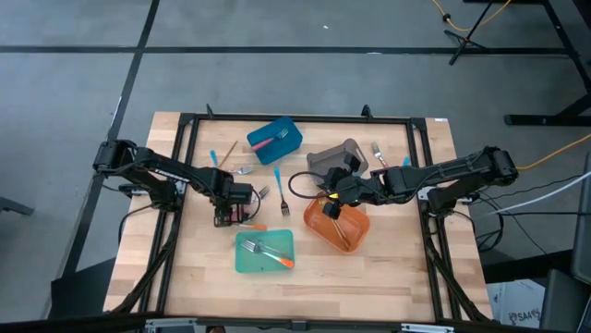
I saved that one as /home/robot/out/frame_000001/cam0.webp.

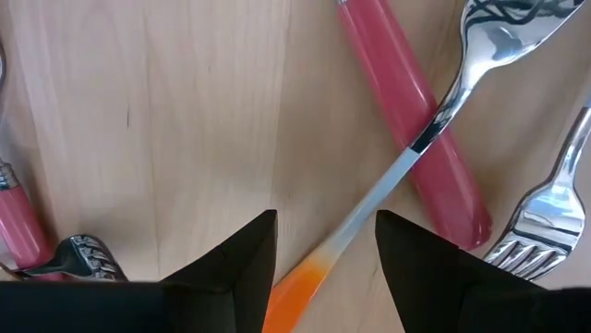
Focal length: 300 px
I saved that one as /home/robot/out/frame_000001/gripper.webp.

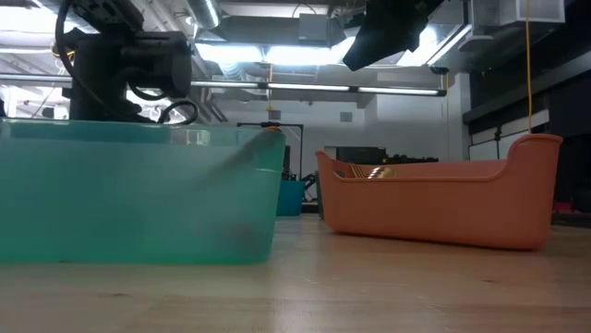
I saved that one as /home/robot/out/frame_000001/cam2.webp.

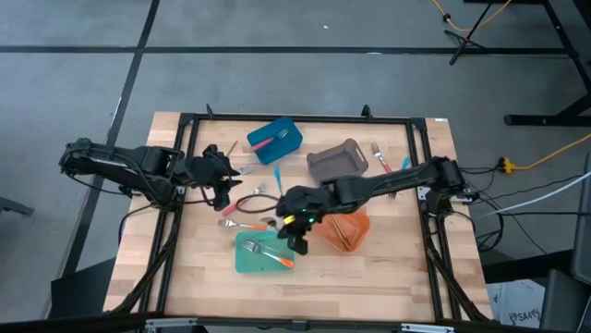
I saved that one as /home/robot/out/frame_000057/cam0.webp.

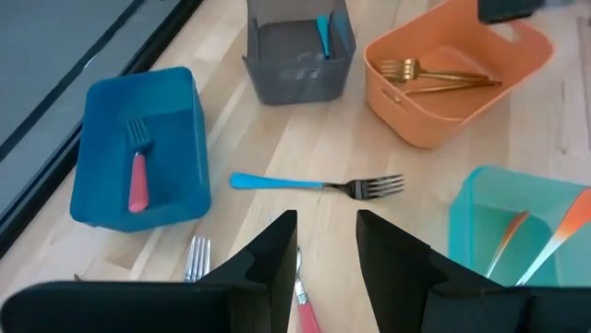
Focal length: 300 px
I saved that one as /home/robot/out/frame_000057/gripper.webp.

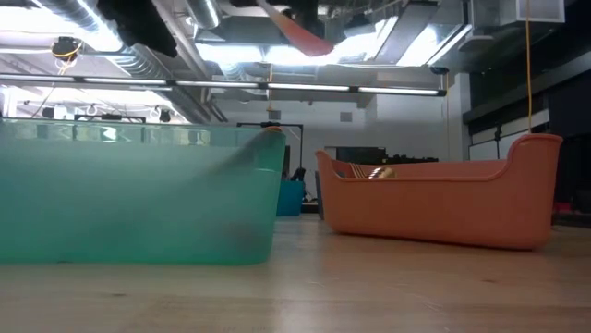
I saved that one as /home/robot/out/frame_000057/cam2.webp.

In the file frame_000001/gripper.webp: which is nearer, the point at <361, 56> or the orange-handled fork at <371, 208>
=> point at <361, 56>
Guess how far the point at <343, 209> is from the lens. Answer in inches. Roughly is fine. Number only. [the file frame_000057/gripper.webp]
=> 14
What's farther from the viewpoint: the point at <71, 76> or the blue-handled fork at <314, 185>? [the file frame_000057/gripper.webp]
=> point at <71, 76>
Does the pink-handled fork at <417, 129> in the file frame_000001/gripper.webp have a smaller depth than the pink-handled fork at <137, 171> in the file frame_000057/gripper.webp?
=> yep
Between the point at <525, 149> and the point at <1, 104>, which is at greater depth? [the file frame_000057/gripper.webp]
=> point at <1, 104>
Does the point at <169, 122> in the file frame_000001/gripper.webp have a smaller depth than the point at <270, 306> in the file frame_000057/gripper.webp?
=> nope
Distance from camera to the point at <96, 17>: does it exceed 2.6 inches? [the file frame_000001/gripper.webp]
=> yep
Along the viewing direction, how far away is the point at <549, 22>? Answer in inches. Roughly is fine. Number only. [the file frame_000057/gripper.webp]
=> 19
